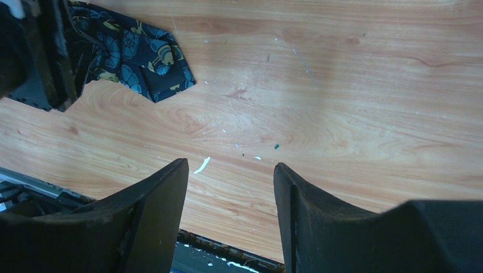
Question: What is the fingertip distance to the blue-patterned fabric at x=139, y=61?
A) 279 mm
B) 179 mm
Answer: B

